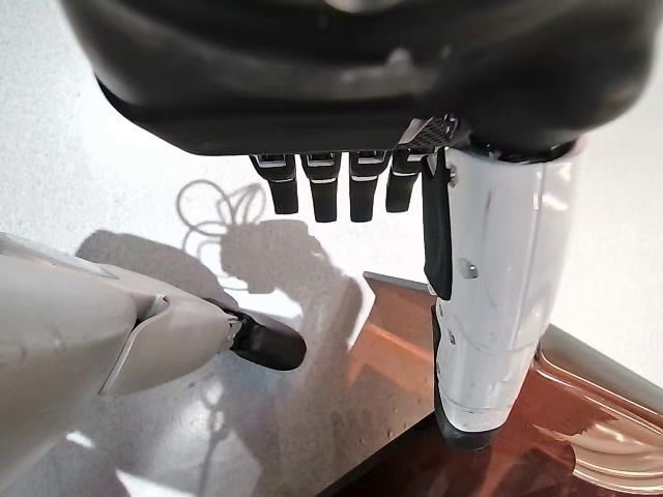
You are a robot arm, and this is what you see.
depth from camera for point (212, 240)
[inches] 19.2 inches
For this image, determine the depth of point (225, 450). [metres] 0.463 metres
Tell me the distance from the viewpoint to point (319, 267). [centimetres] 52.8 centimetres
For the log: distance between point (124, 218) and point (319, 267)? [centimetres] 27.8 centimetres
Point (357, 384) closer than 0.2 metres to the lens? No
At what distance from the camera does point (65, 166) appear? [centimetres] 44.3 centimetres
